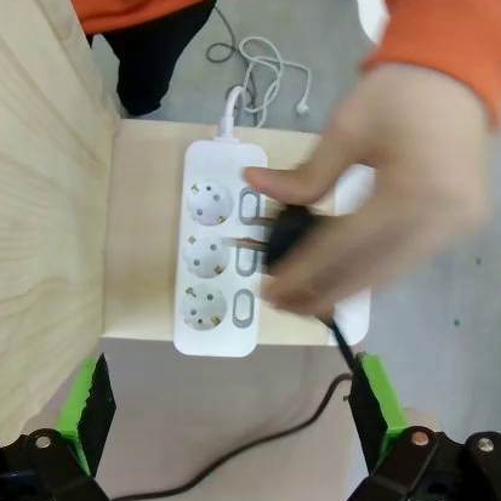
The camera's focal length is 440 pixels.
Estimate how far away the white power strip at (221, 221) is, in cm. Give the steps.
True span ~ 17.4 cm
Edge pixels: (214, 355), (226, 141)
Span in the image = sqrt((226 - 214)**2 + (355 - 141)**2) = 214 px
Distance from the camera = focal length * true span / span in the image = 440 * 17.4 / 214 = 35.8 cm
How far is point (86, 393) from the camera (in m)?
0.113
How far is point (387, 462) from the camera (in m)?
0.084
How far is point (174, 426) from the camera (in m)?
0.436
